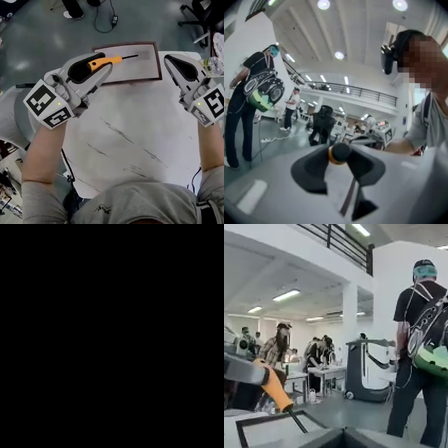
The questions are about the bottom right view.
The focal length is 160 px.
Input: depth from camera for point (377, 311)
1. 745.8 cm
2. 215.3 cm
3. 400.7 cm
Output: 3
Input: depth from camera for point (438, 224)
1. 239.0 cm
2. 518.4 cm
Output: 2
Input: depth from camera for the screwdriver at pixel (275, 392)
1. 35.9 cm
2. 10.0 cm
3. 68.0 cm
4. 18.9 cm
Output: 4
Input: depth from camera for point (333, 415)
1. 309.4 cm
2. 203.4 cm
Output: 2
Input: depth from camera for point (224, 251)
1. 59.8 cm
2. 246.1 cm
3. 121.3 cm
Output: 2
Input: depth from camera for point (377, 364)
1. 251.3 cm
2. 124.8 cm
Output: 1
